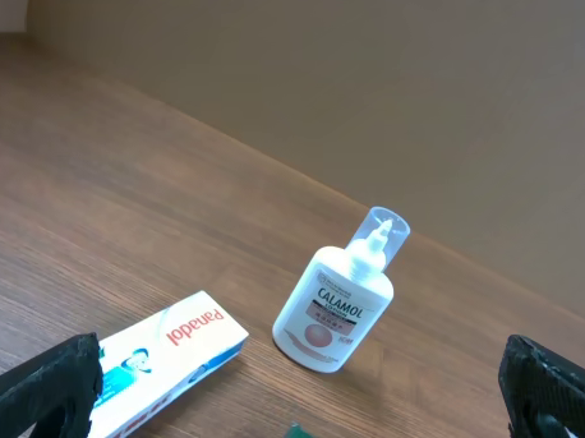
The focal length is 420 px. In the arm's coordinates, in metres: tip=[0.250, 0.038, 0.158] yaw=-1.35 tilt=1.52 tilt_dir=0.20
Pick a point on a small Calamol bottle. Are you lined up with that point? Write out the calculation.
Small Calamol bottle: at (341, 303)
Going straight down, the gripper lands: below the picture
Offset right in the picture: about 0.074 m
Offset up in the picture: about 0.152 m
Picture right, in the arm's axes = (cos(yaw), sin(yaw)) = (cos(-1.35), sin(-1.35)) = (0.219, -0.976)
Picture up, in the arm's axes = (-sin(yaw), cos(yaw)) = (0.976, 0.219)
Move = offset right * picture right + offset up * picture up = 0.074 * (0.219, -0.976) + 0.152 * (0.976, 0.219) = (0.165, -0.039) m
Goal = tip + move = (0.250, 0.038) + (0.165, -0.039) = (0.415, -0.001) m
Length of the move = sqrt(0.165^2 + (-0.039)^2) = 0.170 m
Lined up (within 0.02 m)? 0.170 >= 0.02, so no
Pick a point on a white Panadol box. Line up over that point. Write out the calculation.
White Panadol box: at (169, 356)
Going straight down, the gripper lands: below the picture
Offset right in the picture: about -0.022 m
Offset up in the picture: about 0.104 m
Picture right, in the arm's axes = (cos(yaw), sin(yaw)) = (cos(-1.35), sin(-1.35)) = (0.219, -0.976)
Picture up, in the arm's axes = (-sin(yaw), cos(yaw)) = (0.976, 0.219)
Move = offset right * picture right + offset up * picture up = -0.022 * (0.219, -0.976) + 0.104 * (0.976, 0.219) = (0.097, 0.044) m
Goal = tip + move = (0.250, 0.038) + (0.097, 0.044) = (0.347, 0.082) m
Length of the move = sqrt(0.097^2 + 0.044^2) = 0.107 m
Already lined up (within 0.02 m)? 0.107 >= 0.02, so no
